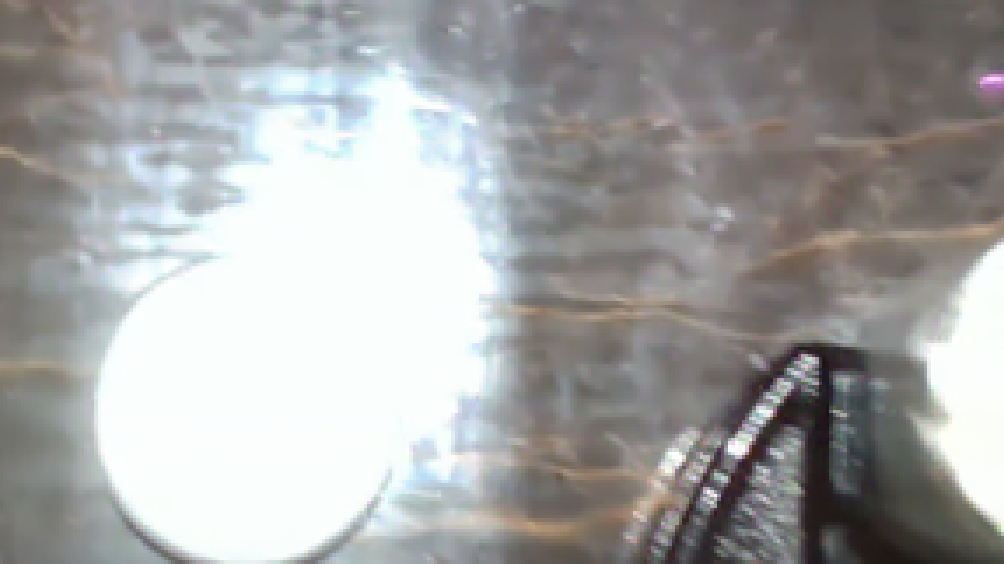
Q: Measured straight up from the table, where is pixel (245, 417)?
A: It's 0.023 meters up.
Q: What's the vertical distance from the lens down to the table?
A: It's 0.338 meters up.
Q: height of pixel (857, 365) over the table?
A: It's 0.025 meters up.
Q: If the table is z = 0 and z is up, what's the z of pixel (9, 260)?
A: Its height is 0.000 meters.
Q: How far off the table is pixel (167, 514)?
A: Its height is 0.023 meters.
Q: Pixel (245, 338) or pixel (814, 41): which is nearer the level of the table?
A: It's pixel (814, 41).
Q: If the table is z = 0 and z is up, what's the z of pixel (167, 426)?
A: Its height is 0.024 meters.
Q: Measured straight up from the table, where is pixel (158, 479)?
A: It's 0.024 meters up.
